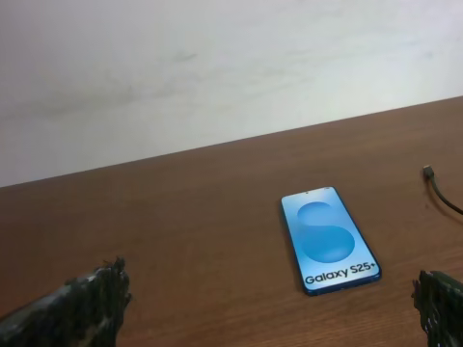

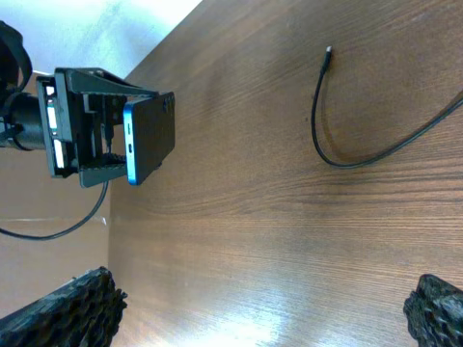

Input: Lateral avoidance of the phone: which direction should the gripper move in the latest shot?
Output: Right.
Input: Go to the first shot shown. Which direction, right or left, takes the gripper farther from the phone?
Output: Left.
